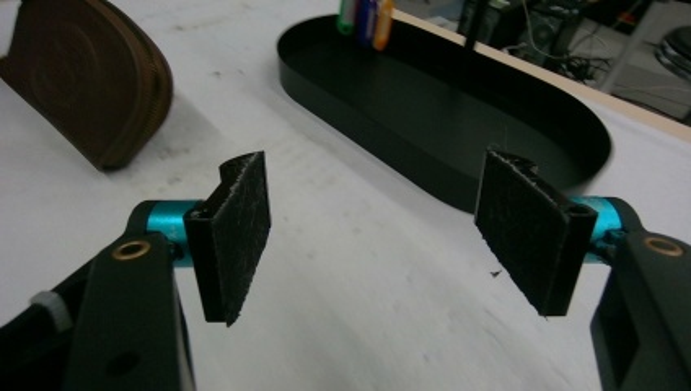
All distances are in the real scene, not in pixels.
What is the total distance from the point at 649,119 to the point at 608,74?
4.700ft

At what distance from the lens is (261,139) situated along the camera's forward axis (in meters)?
0.271

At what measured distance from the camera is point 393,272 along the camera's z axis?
197 mm

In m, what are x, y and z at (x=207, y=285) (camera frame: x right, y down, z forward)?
(-0.030, 0.020, 0.077)

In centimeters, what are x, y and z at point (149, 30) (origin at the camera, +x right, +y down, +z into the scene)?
(-22.0, -18.5, 39.5)

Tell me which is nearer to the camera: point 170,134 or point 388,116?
point 170,134

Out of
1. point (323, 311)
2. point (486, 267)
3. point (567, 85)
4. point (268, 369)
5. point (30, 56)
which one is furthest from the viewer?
point (567, 85)

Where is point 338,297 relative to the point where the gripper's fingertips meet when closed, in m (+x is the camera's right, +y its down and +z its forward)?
(-0.012, 0.047, 0.073)

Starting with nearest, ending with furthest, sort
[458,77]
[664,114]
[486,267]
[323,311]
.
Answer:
[323,311] → [486,267] → [458,77] → [664,114]

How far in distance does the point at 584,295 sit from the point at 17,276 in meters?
0.303

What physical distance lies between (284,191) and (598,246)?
7.25 inches

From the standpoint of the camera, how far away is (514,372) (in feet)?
0.537

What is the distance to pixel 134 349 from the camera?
48mm

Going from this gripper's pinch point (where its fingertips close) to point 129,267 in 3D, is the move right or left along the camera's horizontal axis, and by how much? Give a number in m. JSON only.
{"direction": "left", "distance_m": 0.048}

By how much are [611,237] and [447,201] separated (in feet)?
0.513

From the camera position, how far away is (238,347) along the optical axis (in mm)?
165

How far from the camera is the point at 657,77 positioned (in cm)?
173.0

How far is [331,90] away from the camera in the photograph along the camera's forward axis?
326 mm

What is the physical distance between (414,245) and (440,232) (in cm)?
2.0

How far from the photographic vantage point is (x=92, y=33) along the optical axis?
8.67 inches

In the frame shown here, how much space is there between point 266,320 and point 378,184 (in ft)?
0.381

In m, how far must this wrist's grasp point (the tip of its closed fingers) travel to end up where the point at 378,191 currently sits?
0.128

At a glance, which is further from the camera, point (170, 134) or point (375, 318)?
point (170, 134)

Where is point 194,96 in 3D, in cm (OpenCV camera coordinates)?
(-13.1, -8.5, 30.7)

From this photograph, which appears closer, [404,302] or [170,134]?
[404,302]

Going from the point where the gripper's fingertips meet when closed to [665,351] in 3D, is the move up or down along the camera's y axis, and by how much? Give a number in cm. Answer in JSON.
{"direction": "down", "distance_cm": 1.7}

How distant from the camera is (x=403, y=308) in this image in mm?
183
